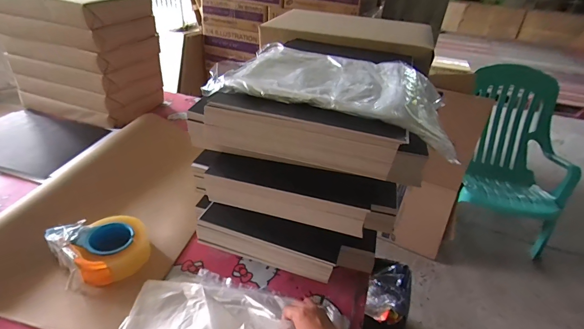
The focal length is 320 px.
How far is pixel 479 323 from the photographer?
144.0 centimetres

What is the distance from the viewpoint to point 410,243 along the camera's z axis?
1.822m

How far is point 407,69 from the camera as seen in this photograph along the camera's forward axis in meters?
0.542

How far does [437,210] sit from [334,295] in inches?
55.01

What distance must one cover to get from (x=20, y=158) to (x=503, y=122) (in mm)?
2362

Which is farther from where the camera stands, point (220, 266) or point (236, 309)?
point (220, 266)

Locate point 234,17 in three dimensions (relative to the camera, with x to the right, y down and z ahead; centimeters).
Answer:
(-32.0, -81.6, 178.1)

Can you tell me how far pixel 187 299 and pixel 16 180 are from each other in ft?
1.945

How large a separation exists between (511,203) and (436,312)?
0.685 m

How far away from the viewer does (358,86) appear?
1.560ft

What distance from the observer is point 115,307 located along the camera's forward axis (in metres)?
0.546

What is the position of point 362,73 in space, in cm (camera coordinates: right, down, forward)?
(11.6, -14.9, 52.6)

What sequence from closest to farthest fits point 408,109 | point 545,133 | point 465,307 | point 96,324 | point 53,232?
point 408,109, point 96,324, point 53,232, point 465,307, point 545,133

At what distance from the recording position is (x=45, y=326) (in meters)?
0.513

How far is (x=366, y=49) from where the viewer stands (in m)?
0.684

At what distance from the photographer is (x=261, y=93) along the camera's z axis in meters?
0.433

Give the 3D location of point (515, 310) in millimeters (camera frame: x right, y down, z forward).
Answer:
(1066, 695, 1527)

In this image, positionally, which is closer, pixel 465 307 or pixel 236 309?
pixel 236 309

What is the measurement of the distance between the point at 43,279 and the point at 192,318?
294 millimetres

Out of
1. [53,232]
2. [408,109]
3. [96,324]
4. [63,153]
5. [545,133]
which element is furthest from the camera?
[545,133]

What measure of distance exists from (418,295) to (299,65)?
1.400 metres

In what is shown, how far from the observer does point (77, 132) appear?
100.7 centimetres
